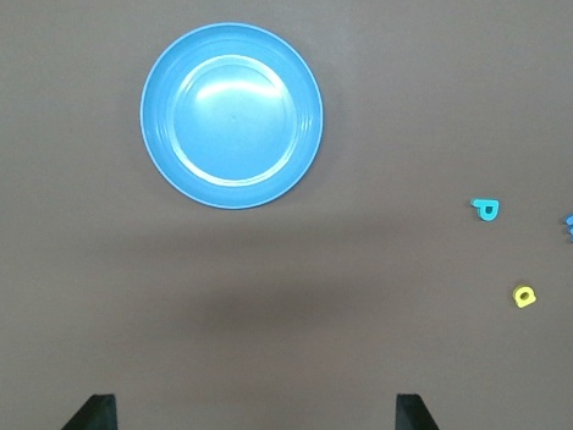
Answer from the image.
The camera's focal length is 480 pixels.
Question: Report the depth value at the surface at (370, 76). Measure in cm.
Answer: 53.6 centimeters.

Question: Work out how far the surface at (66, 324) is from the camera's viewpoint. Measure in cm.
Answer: 57.3 centimeters.

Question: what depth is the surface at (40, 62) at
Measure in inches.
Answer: 20.4 inches.

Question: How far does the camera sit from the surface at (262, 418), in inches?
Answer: 23.9 inches.

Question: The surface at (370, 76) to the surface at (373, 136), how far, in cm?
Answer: 6.7 centimeters.

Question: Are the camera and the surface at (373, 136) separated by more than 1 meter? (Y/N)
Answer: N.

